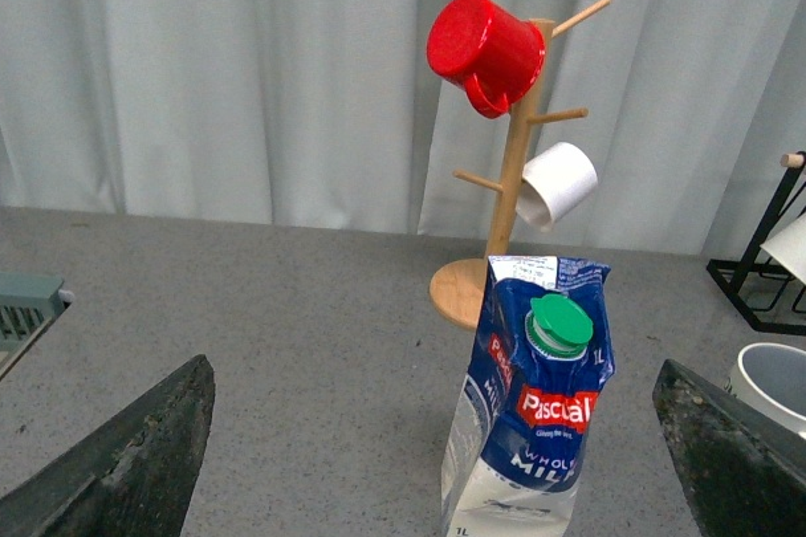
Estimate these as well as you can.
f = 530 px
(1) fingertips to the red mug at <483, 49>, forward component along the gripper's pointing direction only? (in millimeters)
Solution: 345
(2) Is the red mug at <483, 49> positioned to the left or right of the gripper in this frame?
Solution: right
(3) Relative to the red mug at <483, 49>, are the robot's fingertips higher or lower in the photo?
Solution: lower
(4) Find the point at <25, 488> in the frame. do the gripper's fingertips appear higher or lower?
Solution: higher
